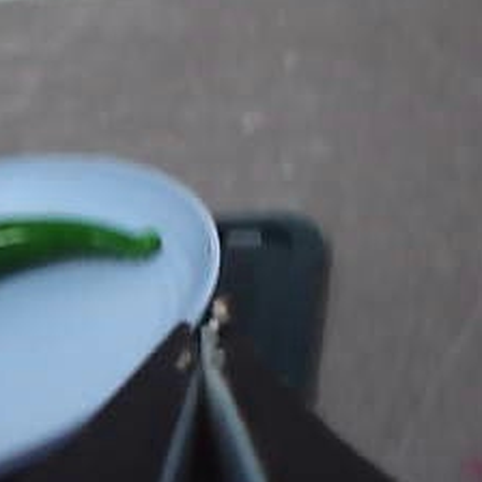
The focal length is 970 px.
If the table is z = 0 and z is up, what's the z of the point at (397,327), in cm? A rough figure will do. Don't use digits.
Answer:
Zero centimetres
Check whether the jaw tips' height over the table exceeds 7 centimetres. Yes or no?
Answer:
Yes
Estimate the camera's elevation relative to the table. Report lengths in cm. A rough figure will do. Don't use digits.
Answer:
Twenty-two centimetres
